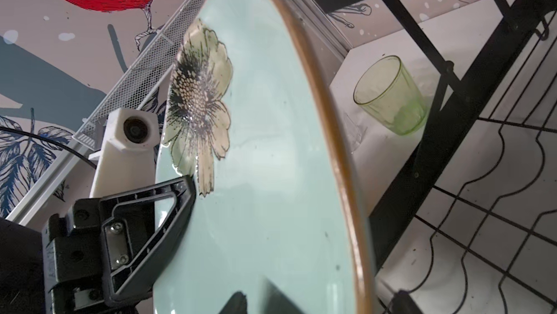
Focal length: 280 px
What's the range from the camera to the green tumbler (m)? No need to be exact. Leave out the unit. 0.37
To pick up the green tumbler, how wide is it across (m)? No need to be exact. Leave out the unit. 0.07
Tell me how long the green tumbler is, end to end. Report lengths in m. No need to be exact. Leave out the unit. 0.11
